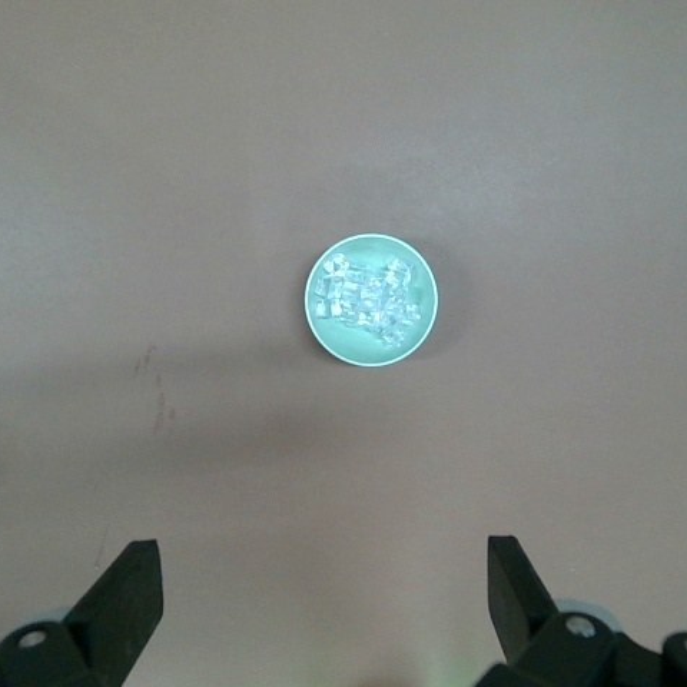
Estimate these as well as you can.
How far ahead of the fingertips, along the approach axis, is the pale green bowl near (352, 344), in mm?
434 mm along the approach axis.

